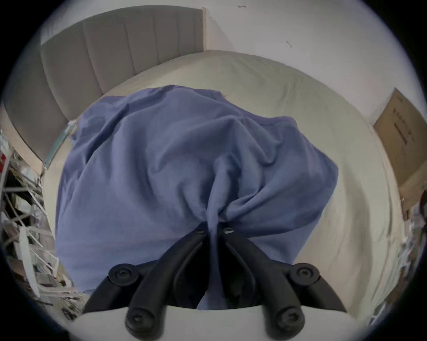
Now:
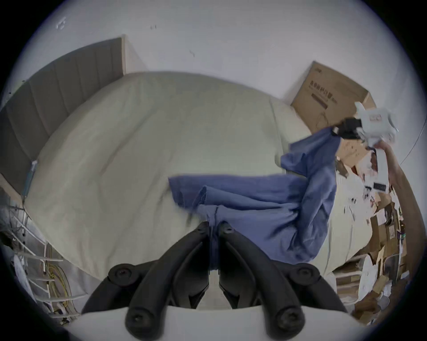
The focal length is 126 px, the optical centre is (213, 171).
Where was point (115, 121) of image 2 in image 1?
[236, 86]
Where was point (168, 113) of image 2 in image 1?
[310, 105]
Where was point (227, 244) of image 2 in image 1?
on the gripper
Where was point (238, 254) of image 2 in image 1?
on the gripper
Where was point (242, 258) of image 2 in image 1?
on the gripper
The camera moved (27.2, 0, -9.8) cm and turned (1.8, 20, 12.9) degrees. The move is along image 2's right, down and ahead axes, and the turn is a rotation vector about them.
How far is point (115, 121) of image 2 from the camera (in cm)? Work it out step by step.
In image 1: (236, 86)
Lens distortion: too large to triangulate
Depth by eye ≈ 33.6 cm
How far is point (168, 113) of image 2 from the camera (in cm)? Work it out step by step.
In image 1: (310, 105)
Lens distortion: too large to triangulate
Depth by eye ≈ 40.1 cm
